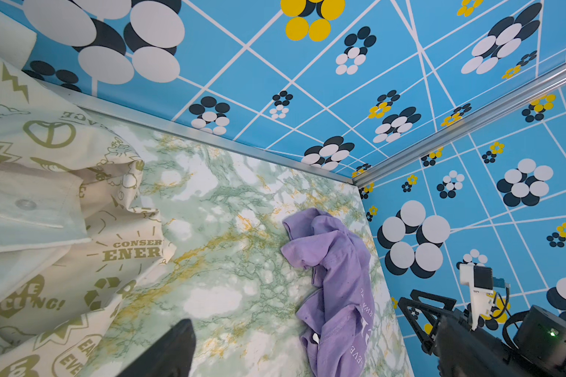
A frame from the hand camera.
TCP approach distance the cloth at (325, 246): 0.338 meters
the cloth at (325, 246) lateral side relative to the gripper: right
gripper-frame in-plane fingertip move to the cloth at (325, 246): 0.027 meters right, 0.236 meters down
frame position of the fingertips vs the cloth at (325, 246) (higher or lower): lower
